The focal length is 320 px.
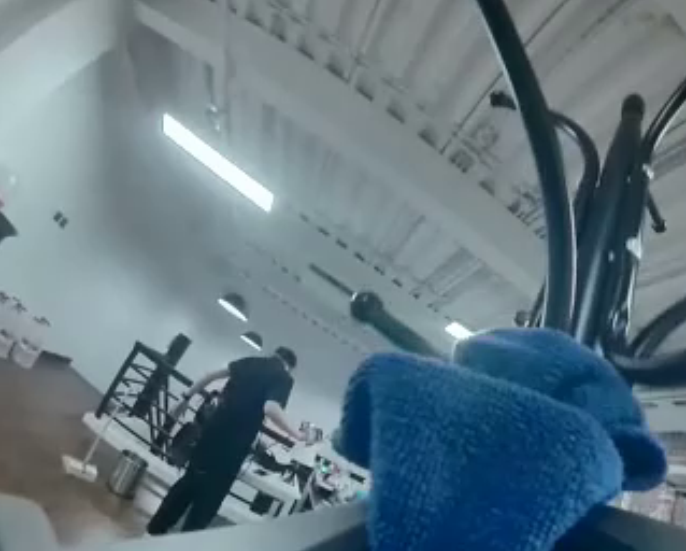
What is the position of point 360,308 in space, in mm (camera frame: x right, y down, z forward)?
(10, 21, 213)

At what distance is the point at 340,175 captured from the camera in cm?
288.1

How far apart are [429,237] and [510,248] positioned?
0.947 meters

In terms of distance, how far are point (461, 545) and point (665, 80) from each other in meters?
1.752

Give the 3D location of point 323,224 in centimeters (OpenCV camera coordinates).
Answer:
(-21.5, -54.1, 370.9)

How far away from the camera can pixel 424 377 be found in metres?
0.071

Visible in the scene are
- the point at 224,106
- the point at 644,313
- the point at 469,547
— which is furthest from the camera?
the point at 224,106

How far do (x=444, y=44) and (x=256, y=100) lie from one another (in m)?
1.786

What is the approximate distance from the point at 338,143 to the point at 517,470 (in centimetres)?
221.3

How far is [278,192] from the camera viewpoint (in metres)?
3.779

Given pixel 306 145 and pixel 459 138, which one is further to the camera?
pixel 306 145

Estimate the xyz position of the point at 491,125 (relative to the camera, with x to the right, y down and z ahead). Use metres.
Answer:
(0.759, -0.875, 1.657)

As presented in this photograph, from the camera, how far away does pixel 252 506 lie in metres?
2.997

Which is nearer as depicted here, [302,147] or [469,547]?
[469,547]

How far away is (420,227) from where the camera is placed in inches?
106.78

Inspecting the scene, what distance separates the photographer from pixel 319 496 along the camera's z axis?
2380 millimetres

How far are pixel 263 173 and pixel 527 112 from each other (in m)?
3.781

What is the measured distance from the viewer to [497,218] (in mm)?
1931

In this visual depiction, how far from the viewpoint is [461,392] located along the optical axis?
63mm

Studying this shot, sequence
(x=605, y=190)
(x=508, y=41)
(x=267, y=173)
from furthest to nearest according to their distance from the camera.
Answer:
(x=267, y=173) > (x=605, y=190) > (x=508, y=41)

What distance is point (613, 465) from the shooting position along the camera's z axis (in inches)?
1.81

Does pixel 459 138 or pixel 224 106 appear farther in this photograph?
pixel 224 106

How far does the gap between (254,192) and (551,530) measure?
8.982ft
